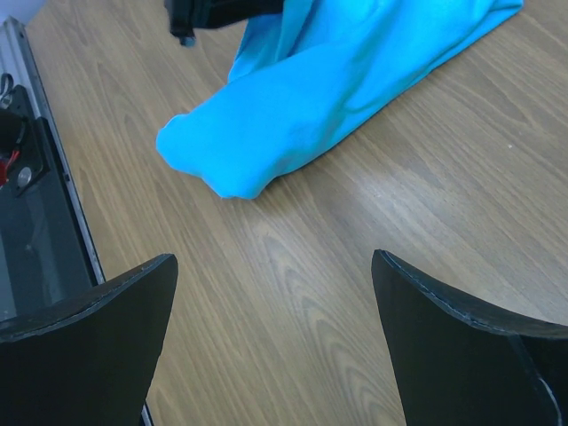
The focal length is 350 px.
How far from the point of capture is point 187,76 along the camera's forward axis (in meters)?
0.402

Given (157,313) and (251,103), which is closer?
(157,313)

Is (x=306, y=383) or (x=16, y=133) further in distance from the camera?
(x=16, y=133)

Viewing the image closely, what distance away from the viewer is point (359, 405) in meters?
0.250

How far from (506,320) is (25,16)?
0.868 meters

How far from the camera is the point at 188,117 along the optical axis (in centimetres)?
30.2

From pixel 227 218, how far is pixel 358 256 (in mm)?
131

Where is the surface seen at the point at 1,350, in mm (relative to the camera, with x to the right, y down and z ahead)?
(-48, 23, 58)

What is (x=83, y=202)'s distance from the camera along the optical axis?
432 mm

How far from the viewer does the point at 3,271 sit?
46.8 cm

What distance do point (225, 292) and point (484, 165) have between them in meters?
0.234

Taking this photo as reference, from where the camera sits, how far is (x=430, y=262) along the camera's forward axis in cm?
25.1

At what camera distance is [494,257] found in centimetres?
23.4

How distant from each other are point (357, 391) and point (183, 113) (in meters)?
0.325

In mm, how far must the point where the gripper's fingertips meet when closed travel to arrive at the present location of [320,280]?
142

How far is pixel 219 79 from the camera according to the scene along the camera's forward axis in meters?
0.379

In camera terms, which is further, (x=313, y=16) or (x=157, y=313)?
(x=313, y=16)

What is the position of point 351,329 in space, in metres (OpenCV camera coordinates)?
(0.049, 0.086, 0.264)

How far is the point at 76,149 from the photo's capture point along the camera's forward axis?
18.28 inches

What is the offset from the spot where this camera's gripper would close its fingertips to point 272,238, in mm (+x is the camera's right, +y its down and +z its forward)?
(-6, 1, 161)

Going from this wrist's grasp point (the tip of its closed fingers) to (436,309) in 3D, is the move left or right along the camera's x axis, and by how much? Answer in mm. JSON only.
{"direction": "right", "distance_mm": 43}

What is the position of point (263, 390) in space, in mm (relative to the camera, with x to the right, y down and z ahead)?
(-18, 142, 283)

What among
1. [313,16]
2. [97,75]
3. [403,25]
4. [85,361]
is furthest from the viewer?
[97,75]

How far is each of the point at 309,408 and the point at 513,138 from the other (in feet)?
0.813

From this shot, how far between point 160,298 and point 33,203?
1.500ft

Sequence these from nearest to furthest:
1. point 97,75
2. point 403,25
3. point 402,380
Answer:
point 402,380 → point 403,25 → point 97,75

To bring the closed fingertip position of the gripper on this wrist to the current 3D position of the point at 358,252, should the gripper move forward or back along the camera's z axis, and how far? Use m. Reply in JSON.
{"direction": "forward", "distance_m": 0.126}
